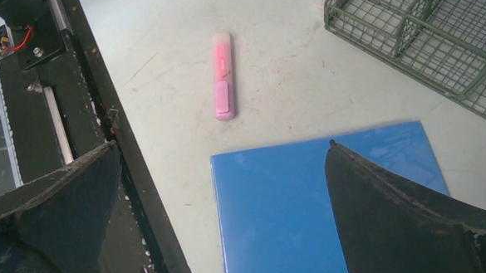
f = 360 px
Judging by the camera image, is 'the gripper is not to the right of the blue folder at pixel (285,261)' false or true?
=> True.
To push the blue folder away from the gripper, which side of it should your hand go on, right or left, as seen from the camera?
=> Left.
